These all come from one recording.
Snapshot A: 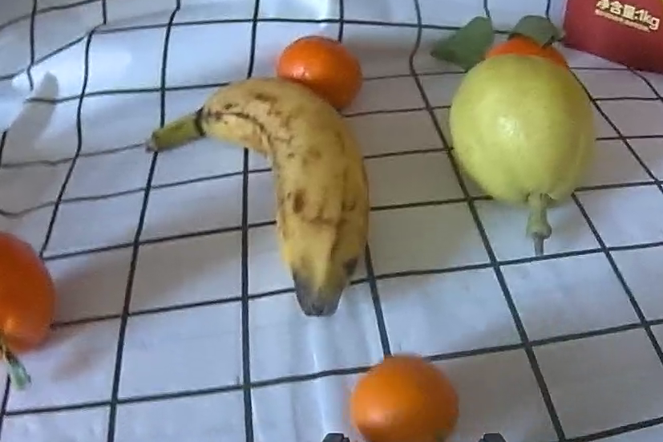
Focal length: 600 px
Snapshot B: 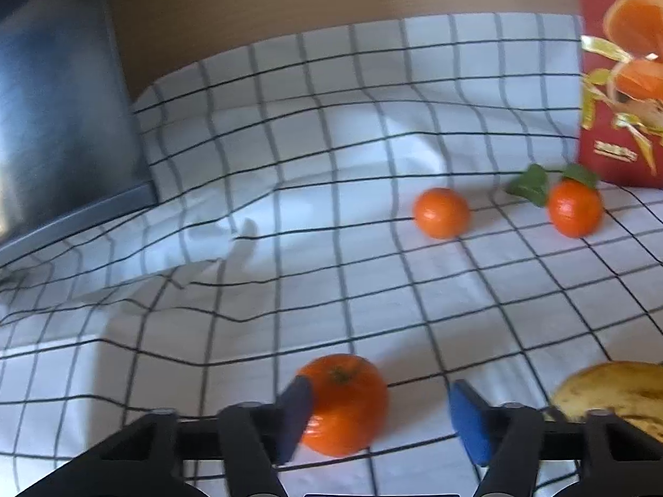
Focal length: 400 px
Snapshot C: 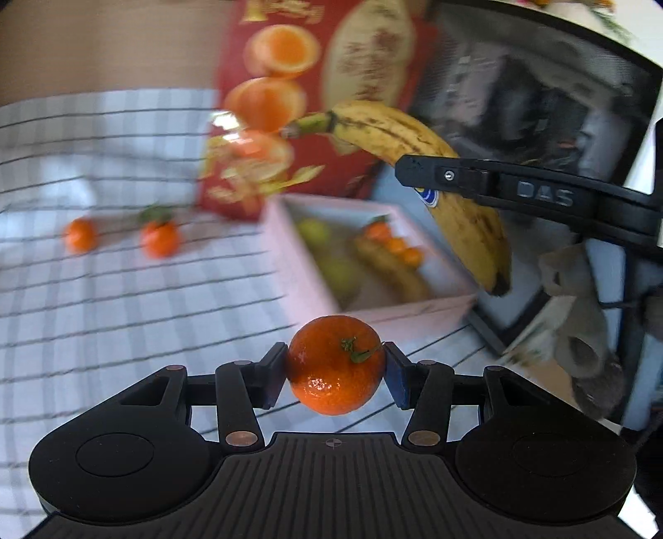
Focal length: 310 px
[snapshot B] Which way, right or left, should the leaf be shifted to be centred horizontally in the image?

left

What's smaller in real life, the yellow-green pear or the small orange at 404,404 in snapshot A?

the small orange

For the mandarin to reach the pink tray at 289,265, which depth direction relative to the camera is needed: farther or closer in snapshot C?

farther

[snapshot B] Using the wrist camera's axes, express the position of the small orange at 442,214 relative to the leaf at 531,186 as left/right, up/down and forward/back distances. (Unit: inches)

left by 3.3 in; down by 1.4 in; back by 1.2 in

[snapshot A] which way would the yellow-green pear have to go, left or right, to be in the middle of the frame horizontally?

left

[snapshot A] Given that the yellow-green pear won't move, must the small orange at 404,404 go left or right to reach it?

right

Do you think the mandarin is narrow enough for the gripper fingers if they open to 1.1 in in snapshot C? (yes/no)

no

